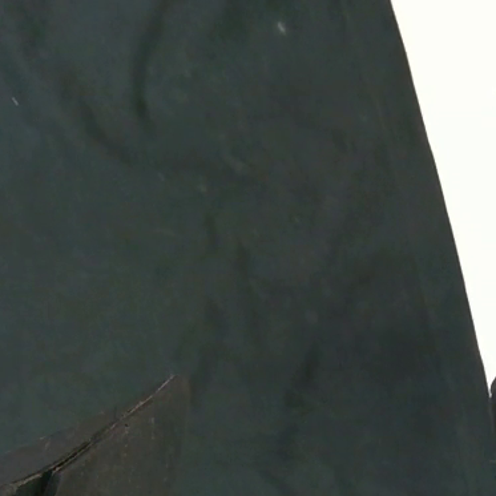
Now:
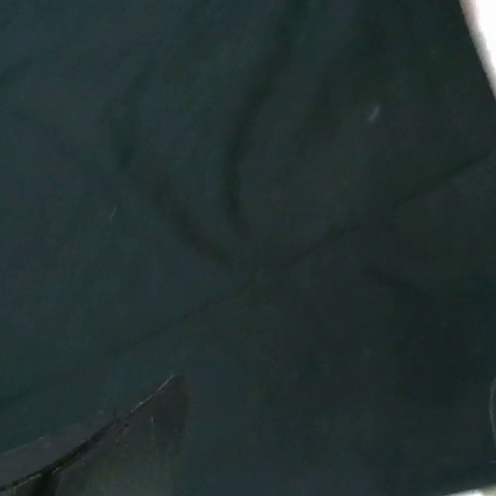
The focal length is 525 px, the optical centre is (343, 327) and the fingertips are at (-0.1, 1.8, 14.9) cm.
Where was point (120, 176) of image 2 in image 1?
[22, 64]
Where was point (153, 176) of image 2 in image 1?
[58, 66]
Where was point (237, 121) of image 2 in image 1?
[148, 18]
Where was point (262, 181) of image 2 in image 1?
[170, 81]
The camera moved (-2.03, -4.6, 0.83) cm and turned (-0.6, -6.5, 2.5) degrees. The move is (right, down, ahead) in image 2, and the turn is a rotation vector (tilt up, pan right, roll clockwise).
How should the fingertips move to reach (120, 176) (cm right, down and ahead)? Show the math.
Same point in image 1: (22, 64)
Lens distortion: small
With the camera's turn undone = (22, 64) rotated by (0.6, 6.5, -2.5) degrees = (87, 85)
Parallax in y = 85 − 176 = -91 px
Pixels from centre = 85 − 327 = -242 px
Depth = (focal length × move down − pixels from centre × move ahead) ÷ parallax = (525 × (-4.6) − (-242) × 0.83) ÷ (-91) = (-2415 − (-200.86)) ÷ (-91) = -2214.14 ÷ (-91) = 24.3 cm
Right of the camera ≈ -10.5 cm
Down from the camera ≈ -7.1 cm
From the fingertips = (right, down, depth) − fingertips = (-10.5, -7.1, 24.3) − (-0.1, 1.8, 14.9) = (-10.4, -8.9, 9.4) cm
Between the fingers? no
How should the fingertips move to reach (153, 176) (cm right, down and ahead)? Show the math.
Same point in image 1: (58, 66)
Lens distortion: small
With the camera's turn undone = (58, 66) rotated by (0.6, 6.5, -2.5) degrees = (119, 84)
Parallax in y = 84 − 176 = -92 px
Pixels from centre = 84 − 327 = -243 px
Depth = (focal length × move down − pixels from centre × move ahead) ÷ parallax = (525 × (-4.6) − (-243) × 0.83) ÷ (-92) = (-2415 − (-201.69)) ÷ (-92) = -2213.31 ÷ (-92) = 24.1 cm
Right of the camera = (x − centre x) × depth ÷ focal length = (153 − 343) × 24.1 ÷ 525 = -8.7 cm
Down from the camera = (y − centre y) × depth ÷ focal length = (176 − 327) × 24.1 ÷ 525 = -6.9 cm
From the fingertips = (right, down, depth) − fingertips = (-8.7, -6.9, 24.1) − (-0.1, 1.8, 14.9) = (-8.6, -8.7, 9.2) cm
Between the fingers? no
